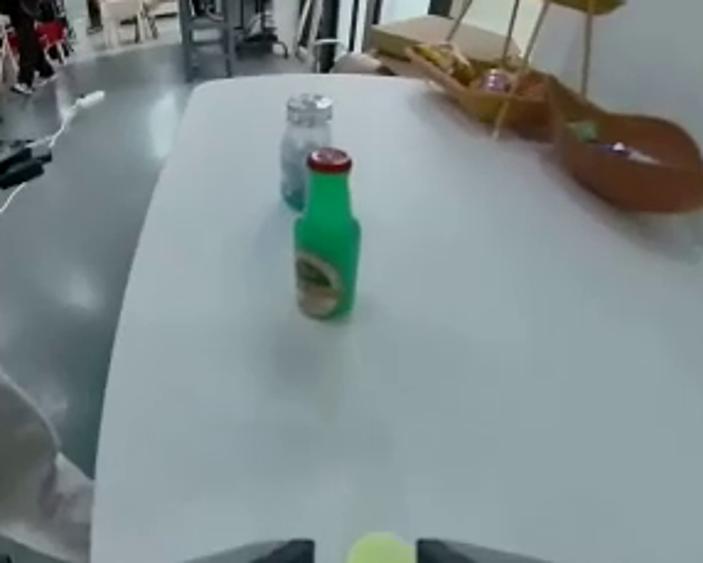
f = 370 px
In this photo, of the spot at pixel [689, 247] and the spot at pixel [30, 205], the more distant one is the spot at pixel [30, 205].
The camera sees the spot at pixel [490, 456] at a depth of 0.165 m.
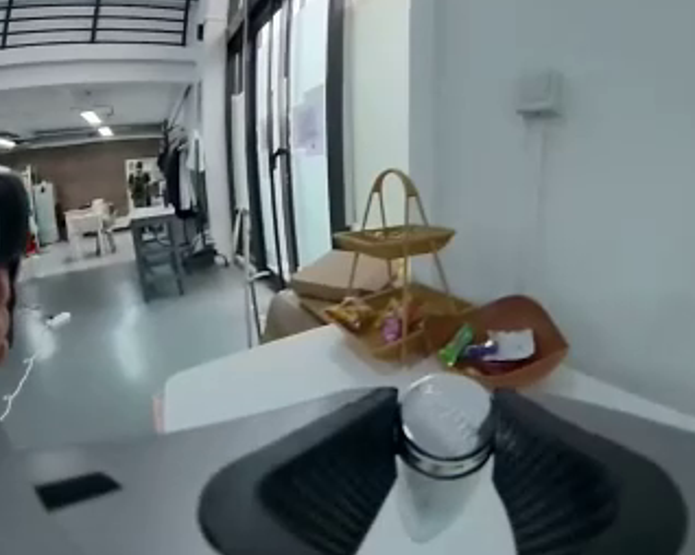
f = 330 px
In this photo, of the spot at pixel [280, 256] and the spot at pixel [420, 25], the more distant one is the spot at pixel [280, 256].
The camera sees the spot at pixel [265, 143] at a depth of 2.725 m.
